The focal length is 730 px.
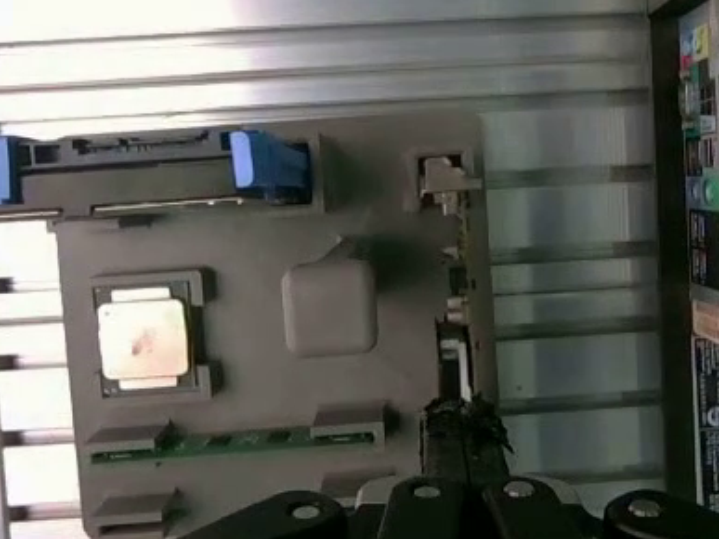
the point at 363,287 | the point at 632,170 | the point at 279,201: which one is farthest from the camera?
the point at 632,170

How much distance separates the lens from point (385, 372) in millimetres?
382

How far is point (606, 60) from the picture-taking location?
0.36 meters

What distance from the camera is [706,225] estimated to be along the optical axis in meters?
0.33

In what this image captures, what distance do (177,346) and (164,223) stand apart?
0.06m

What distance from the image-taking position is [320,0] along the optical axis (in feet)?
1.21

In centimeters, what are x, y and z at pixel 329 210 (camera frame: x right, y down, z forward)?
(-1.5, -3.0, 37.5)

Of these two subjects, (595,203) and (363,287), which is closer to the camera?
(363,287)

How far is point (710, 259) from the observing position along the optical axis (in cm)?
33.1

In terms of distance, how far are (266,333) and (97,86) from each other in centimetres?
15.5

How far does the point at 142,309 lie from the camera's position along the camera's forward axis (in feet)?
1.21

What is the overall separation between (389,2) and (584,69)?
0.349 feet

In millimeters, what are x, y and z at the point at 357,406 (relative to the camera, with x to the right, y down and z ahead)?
(0, 70, 385)

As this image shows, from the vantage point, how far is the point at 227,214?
14.85 inches

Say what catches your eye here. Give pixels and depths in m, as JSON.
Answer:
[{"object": "gpu", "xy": [457, 315], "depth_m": 0.312}]

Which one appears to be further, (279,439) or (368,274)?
(279,439)

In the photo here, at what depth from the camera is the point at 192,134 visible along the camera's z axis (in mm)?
228

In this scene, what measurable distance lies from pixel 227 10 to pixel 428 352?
0.669 feet
